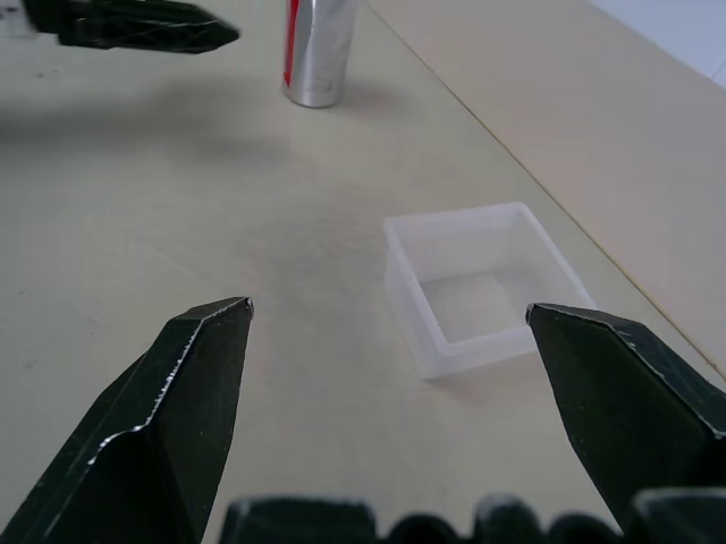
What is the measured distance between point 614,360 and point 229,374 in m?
0.07

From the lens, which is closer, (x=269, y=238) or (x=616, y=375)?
(x=616, y=375)

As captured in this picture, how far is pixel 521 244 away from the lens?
28.9 centimetres

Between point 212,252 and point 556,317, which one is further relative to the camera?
point 212,252

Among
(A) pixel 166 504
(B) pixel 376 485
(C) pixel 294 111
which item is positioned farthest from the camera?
(C) pixel 294 111

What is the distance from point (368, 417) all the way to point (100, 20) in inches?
11.54

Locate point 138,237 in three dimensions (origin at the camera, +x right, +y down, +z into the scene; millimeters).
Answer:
(-138, -23, 285)

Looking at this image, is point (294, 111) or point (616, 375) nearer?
point (616, 375)

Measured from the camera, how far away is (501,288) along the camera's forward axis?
11.97 inches

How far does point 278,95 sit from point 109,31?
152 mm

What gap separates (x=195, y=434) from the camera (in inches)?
2.73

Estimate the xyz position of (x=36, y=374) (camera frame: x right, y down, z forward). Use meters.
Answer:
(-0.158, 0.051, 0.220)

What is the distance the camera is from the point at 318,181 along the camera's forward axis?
347 mm

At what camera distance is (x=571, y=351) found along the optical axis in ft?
0.28

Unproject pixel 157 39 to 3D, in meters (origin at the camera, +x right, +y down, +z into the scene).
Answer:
(-0.133, -0.158, 0.298)

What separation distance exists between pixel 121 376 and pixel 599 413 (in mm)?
78

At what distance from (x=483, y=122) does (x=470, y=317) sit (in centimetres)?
23.3

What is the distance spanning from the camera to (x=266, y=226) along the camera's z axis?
0.31m

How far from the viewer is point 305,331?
26.0cm

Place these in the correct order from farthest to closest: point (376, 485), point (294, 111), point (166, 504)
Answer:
point (294, 111) > point (376, 485) > point (166, 504)

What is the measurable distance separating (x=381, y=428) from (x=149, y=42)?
0.947 ft

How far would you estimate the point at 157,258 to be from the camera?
0.28 meters

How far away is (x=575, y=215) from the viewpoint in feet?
1.17
